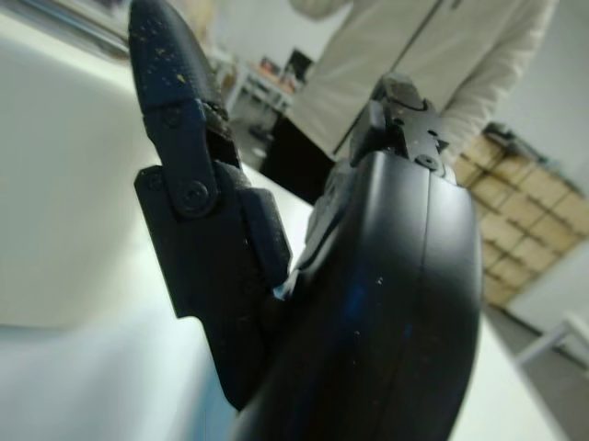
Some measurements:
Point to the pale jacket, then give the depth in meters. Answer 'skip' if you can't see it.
(406, 55), 0.547 metres
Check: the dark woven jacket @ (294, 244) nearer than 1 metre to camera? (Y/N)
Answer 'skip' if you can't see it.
skip
